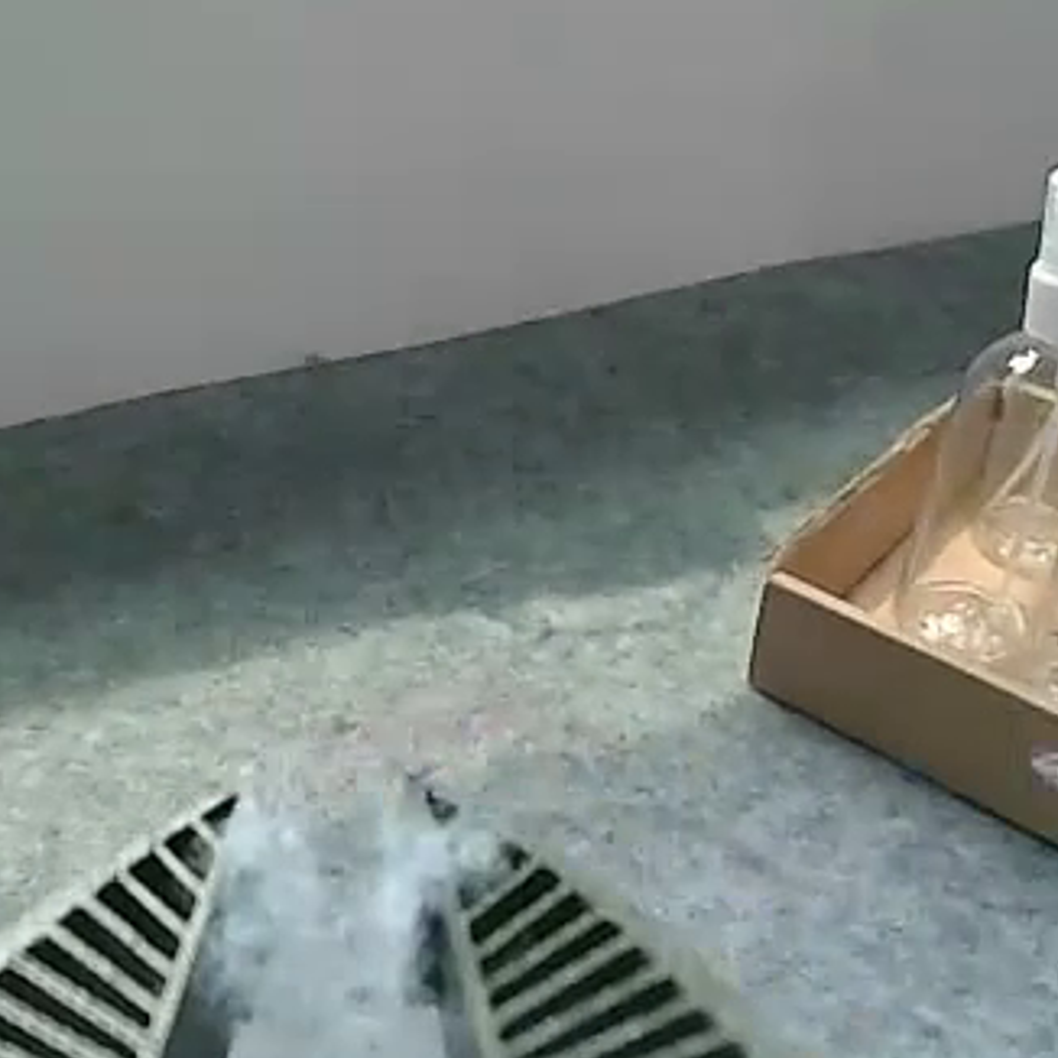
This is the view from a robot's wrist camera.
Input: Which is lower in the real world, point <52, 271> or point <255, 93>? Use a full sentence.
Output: Of point <52, 271> and point <255, 93>, point <52, 271> is lower.
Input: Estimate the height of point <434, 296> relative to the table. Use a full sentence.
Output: Relative to the table, the height of point <434, 296> is 19 mm.
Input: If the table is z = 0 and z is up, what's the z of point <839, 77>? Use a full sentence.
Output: Measured up from the table, point <839, 77> is at 79 mm.
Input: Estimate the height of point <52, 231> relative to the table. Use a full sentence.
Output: Point <52, 231> is 71 mm above the table.
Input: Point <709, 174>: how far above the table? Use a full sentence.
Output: Measured up from the table, point <709, 174> is at 48 mm.
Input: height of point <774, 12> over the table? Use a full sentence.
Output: Relative to the table, the height of point <774, 12> is 109 mm.
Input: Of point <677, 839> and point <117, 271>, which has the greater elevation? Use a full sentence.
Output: Of point <677, 839> and point <117, 271>, point <117, 271> is higher.
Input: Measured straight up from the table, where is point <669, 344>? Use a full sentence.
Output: Measured up from the table, point <669, 344> is at 0 mm.
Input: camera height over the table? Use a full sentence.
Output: The camera is 288 mm above the table.
